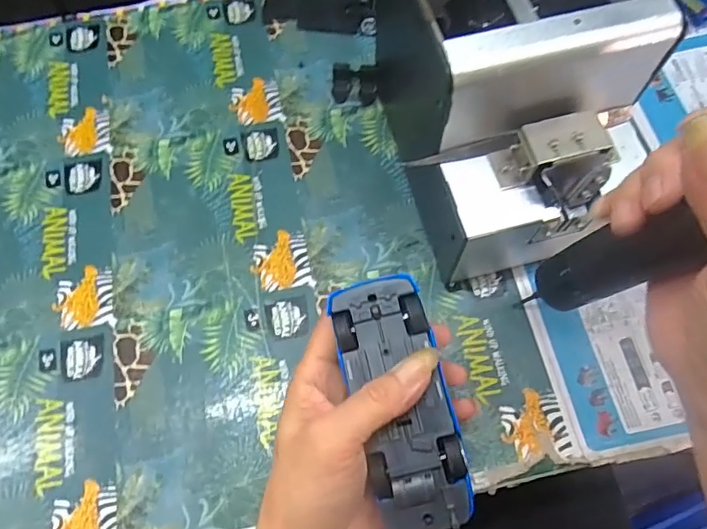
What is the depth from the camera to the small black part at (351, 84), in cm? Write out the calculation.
Edges: (331, 89), (377, 89)
True span parallel to the image plane ≈ 3.8 cm
Span in pixels = 377 - 331 = 46 px
Focal length ≈ 500 px
Distance from the camera = focal length × true span / span in pixels = 500 × 3.8 / 46 = 41.3 cm
